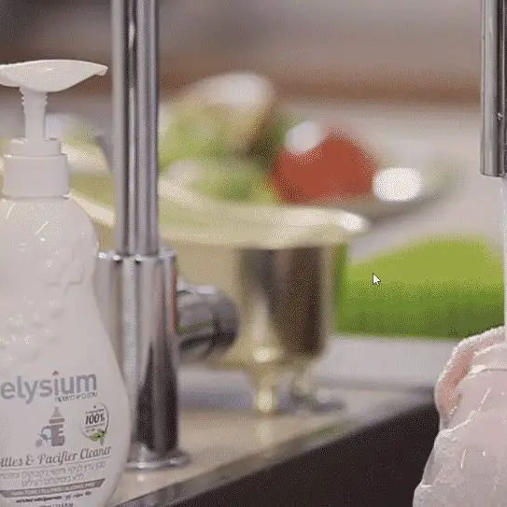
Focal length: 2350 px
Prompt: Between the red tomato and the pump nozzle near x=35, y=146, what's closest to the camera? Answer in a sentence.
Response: The pump nozzle is closer to the camera.

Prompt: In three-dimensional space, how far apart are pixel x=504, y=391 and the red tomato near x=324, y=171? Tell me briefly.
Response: 32.4in

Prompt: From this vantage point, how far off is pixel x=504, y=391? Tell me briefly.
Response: Close to 42.5in.

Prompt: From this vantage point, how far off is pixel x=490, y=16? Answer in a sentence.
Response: Its depth is about 41.7in.

